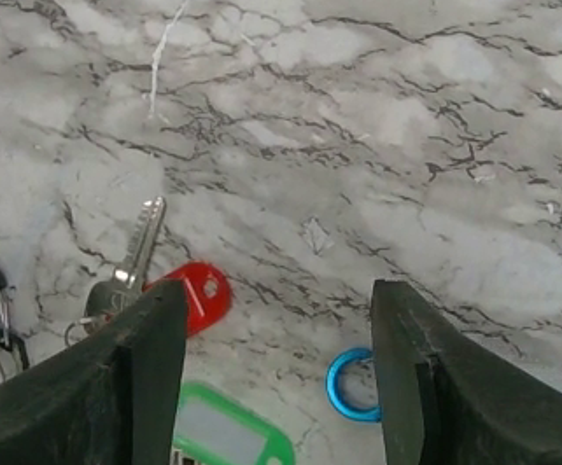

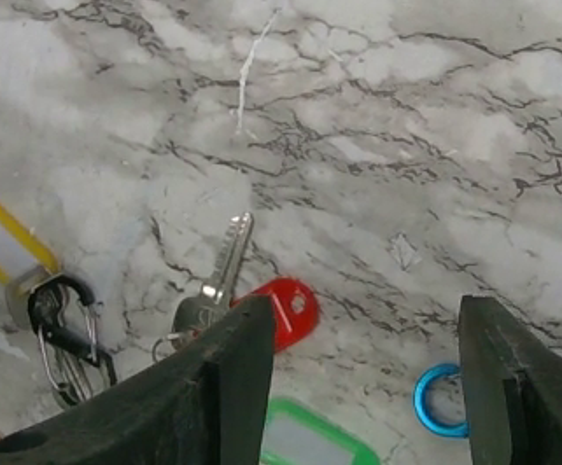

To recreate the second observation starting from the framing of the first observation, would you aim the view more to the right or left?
left
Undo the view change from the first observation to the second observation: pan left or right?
right
